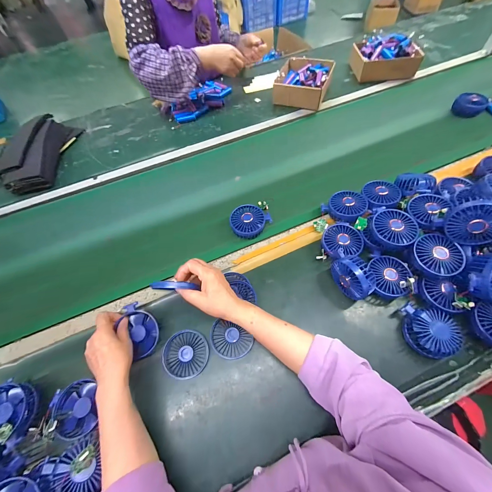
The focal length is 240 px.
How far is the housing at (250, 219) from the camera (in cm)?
60.3
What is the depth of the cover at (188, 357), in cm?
48.2
